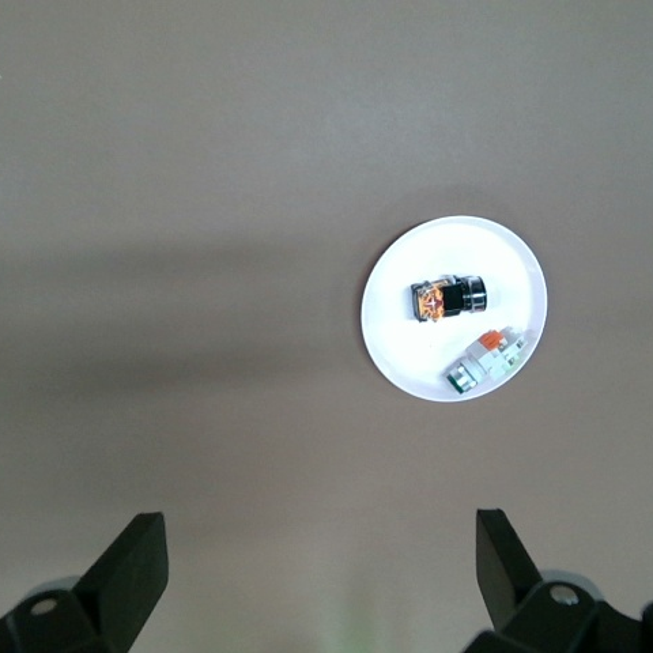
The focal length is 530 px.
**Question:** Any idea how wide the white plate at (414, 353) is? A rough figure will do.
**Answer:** ~0.18 metres.

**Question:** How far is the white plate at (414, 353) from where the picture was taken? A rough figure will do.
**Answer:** ~0.53 metres.

